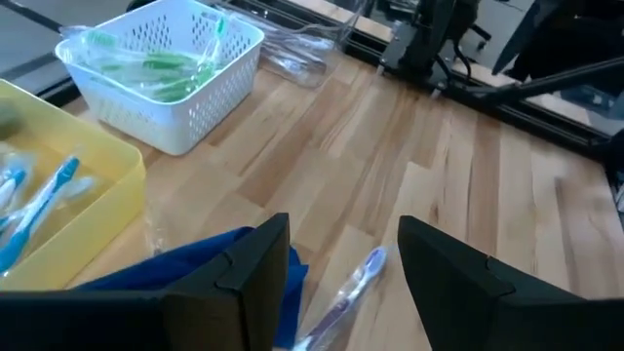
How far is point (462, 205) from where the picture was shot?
0.413m

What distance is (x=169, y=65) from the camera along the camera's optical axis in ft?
1.235

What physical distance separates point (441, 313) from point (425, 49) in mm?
545

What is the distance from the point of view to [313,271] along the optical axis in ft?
1.025

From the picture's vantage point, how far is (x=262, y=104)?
17.89 inches

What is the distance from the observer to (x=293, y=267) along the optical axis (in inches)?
11.55

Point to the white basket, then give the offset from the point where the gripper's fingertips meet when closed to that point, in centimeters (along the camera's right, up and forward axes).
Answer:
(185, 123), offset (-14.4, 7.7, 22.0)

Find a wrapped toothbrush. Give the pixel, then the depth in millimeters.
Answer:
[343,299], 295 millimeters

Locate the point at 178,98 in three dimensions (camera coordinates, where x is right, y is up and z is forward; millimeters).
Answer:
(-160, 94, 373)

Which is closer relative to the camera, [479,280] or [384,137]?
[479,280]

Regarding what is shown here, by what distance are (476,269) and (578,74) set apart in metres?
0.572

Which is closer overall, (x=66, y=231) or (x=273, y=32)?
(x=66, y=231)

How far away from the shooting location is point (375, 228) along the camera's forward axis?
361 millimetres

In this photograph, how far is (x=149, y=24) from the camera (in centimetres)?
41.0

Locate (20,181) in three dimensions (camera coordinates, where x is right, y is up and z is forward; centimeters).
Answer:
(-26.1, -0.3, 27.8)

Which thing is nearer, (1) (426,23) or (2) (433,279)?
(2) (433,279)

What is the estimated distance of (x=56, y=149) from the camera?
0.323 m

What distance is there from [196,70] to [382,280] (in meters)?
0.330

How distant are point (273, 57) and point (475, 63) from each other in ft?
1.466
